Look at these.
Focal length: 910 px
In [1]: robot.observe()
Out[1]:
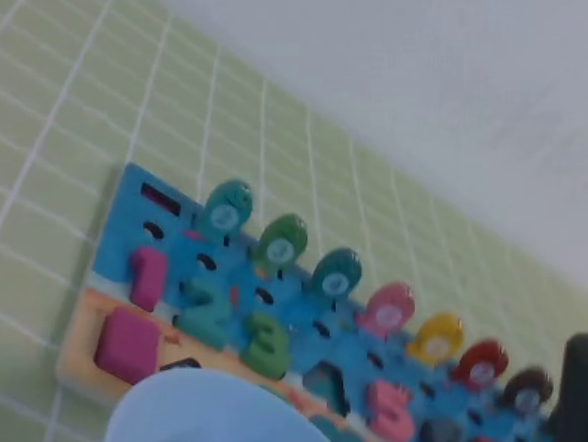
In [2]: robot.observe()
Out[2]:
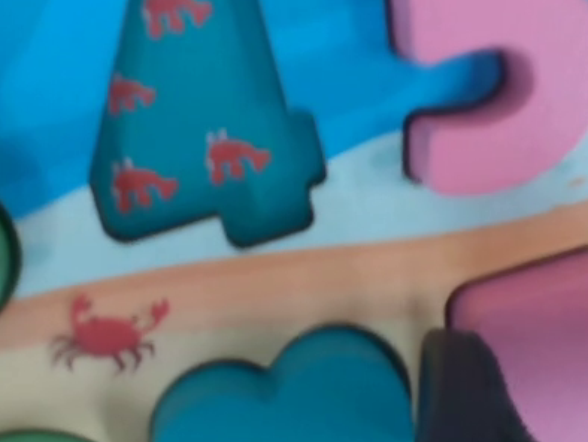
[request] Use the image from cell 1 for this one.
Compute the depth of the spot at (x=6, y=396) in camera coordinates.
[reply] 37.4cm.
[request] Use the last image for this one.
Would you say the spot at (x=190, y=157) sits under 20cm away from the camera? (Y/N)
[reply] Y.
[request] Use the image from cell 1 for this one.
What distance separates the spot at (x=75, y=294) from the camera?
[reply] 44.6cm.
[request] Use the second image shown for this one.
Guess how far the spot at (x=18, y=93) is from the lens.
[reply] 11.4cm.
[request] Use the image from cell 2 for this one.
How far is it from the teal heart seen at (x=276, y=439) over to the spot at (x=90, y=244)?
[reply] 3.6cm.
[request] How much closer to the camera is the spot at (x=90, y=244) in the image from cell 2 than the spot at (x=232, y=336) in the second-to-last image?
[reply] 35.6cm.
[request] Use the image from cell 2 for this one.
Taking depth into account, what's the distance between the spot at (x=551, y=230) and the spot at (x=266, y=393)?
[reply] 4.6cm.
